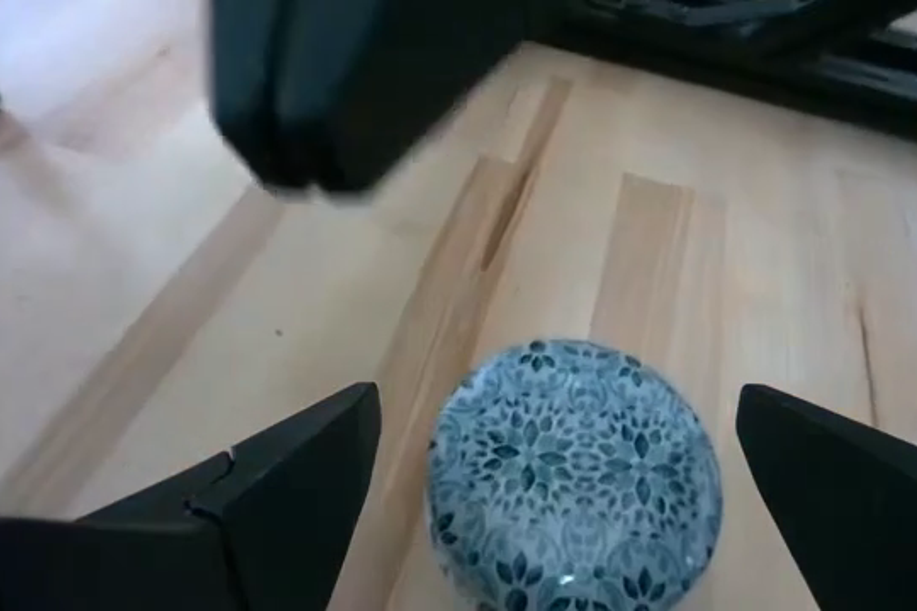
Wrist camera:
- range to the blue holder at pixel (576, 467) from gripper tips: 1.4 centimetres
